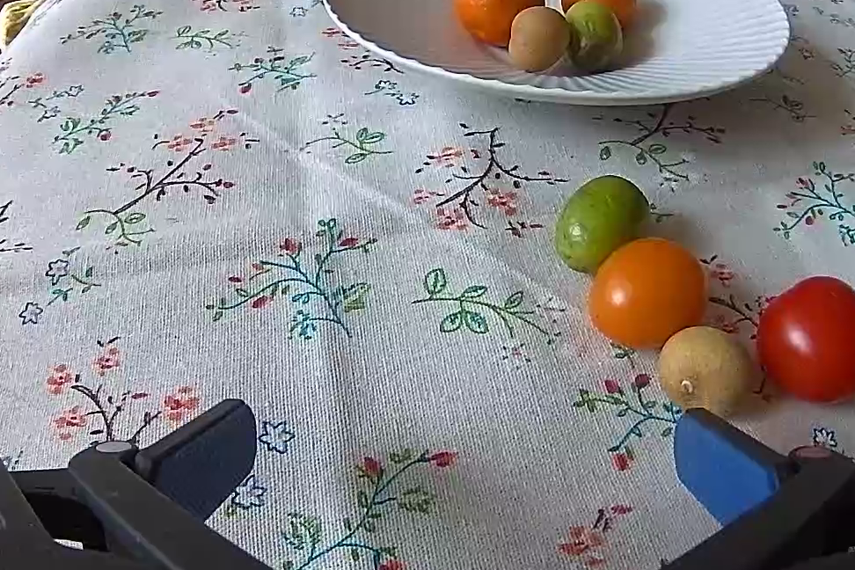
**Which side of the red tomato seen at column 815, row 338, left or right from the camera's view, is farther from the green fruit seen at column 605, row 215 for a hand to reach in?
A. left
B. right**
B

**Which side should I shove the orange tomato seen at column 649, row 289 from, left or right, so it slides out of the frame across the more distant side edge?
A. right
B. left**
A

**Tap the orange tomato seen at column 649, row 289 on its left side, camera view. Does the orange tomato seen at column 649, row 289 end up farther or closer, relative to the red tomato seen at column 815, row 338?
A. closer
B. farther**
A

